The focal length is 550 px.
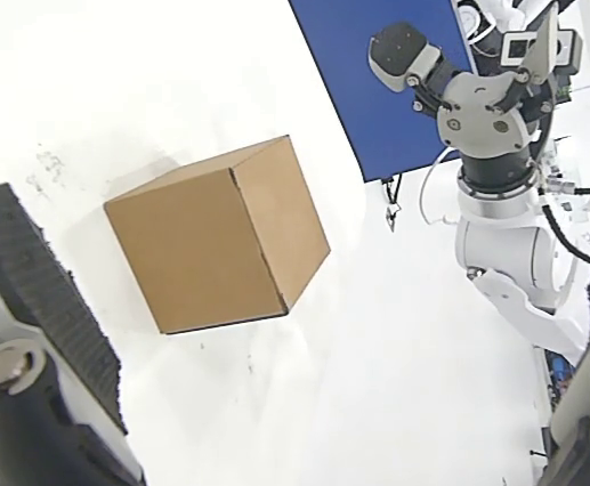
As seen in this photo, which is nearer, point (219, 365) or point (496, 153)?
point (219, 365)

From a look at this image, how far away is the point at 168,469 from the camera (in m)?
0.31

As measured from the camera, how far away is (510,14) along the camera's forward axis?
2.06 meters

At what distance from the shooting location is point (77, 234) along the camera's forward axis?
284 mm

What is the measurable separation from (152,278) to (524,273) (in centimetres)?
30.3

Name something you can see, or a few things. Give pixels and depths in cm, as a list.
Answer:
- carton (218, 246): 29.2 cm

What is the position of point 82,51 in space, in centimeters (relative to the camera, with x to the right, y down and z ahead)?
(-11.8, -10.6, 30.9)

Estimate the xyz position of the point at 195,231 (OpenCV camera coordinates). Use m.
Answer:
(-0.051, -0.007, 0.293)

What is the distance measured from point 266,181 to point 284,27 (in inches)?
12.94

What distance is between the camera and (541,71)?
0.36 meters

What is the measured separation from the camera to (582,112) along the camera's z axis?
6401mm

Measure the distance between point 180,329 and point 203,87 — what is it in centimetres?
18.8

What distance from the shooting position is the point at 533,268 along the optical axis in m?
0.44

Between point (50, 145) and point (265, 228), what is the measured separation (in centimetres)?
11.3

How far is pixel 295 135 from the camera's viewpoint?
541 millimetres

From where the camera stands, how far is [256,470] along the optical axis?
377 mm

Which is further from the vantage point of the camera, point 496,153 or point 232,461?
point 496,153

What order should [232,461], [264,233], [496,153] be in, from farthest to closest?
1. [496,153]
2. [232,461]
3. [264,233]
